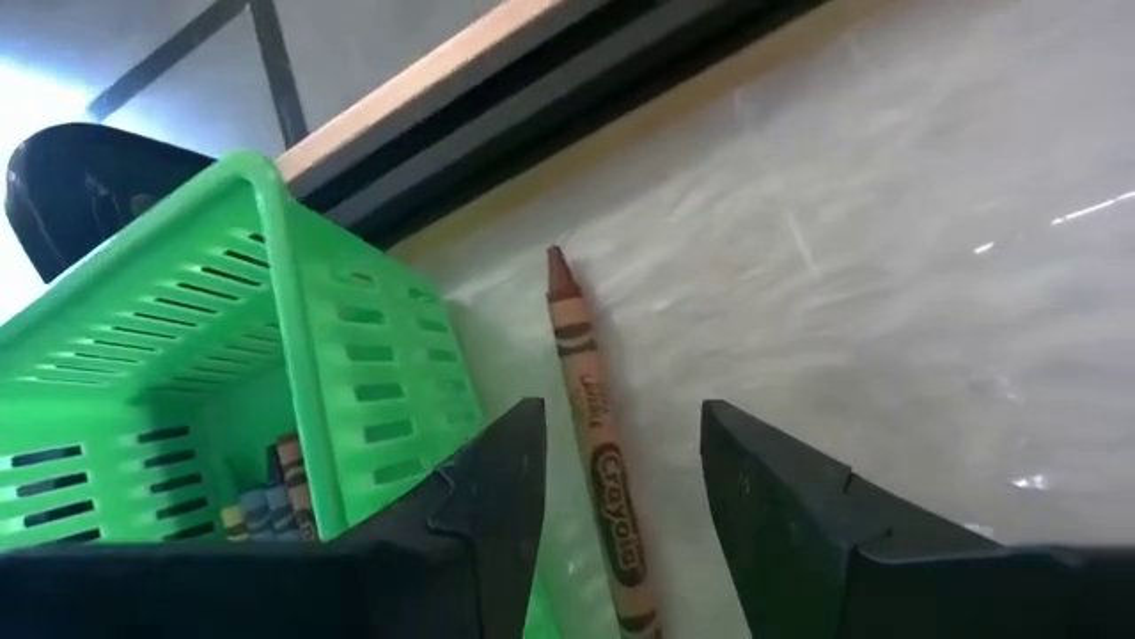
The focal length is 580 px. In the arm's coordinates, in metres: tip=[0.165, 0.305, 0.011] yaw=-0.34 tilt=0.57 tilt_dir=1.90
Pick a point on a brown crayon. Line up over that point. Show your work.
Brown crayon: at (577, 347)
Spot straight below the gripper: (649, 418)
Offset right in the picture ≈ -0.014 m
Offset up in the picture ≈ 0.015 m
Picture right, in the arm's axes = (cos(yaw), sin(yaw)) = (cos(-0.34), sin(-0.34)) = (0.943, -0.333)
Picture up, in the arm's axes = (-sin(yaw), cos(yaw)) = (0.333, 0.943)
Move = offset right × picture right + offset up × picture up = -0.014 × (0.943, -0.333) + 0.015 × (0.333, 0.943) = (-0.008, 0.019) m
New position = tip + move = (0.165, 0.305) + (-0.008, 0.019) = (0.157, 0.324) m
Length of the move = √((-0.008)² + 0.019²) = 0.021 m
Already lined up (within 0.02 m)? 0.021 ≥ 0.02, so no
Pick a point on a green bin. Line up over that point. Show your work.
Green bin: at (238, 329)
Spot straight below the gripper: (649, 418)
Offset right in the picture ≈ -0.099 m
Offset up in the picture ≈ 0.021 m
Picture right, in the arm's axes = (cos(yaw), sin(yaw)) = (cos(-0.34), sin(-0.34)) = (0.943, -0.333)
Picture up, in the arm's axes = (-sin(yaw), cos(yaw)) = (0.333, 0.943)
Move = offset right × picture right + offset up × picture up = -0.099 × (0.943, -0.333) + 0.021 × (0.333, 0.943) = (-0.086, 0.053) m
New position = tip + move = (0.165, 0.305) + (-0.086, 0.053) = (0.079, 0.358) m
Length of the move = √((-0.086)² + 0.053²) = 0.101 m
Already lined up (within 0.02 m)? 0.101 ≥ 0.02, so no
